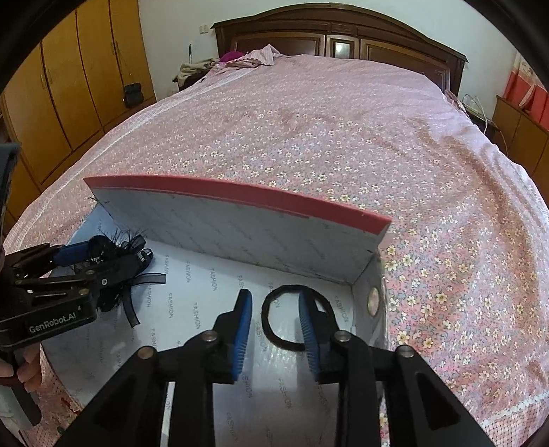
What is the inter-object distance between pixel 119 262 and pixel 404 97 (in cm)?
93.0

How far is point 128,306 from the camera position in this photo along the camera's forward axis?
0.15 metres

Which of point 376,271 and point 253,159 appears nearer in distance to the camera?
point 376,271

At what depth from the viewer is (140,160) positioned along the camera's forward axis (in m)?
0.34

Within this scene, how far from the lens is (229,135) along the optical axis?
1.152 ft

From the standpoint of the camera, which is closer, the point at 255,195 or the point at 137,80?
the point at 255,195

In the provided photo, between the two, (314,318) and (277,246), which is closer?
(314,318)

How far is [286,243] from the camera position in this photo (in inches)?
5.46

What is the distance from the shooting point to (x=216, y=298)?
0.512 feet

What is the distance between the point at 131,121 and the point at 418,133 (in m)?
0.85

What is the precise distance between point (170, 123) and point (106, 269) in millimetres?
488

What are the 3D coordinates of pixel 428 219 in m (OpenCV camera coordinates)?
(0.169, -0.008, 0.195)

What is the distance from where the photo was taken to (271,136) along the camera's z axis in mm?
334

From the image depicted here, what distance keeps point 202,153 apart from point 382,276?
0.30m

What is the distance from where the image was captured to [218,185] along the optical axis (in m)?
0.12

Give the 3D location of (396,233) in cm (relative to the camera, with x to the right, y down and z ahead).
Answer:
(11.8, 0.8, 18.6)

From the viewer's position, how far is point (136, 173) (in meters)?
0.30
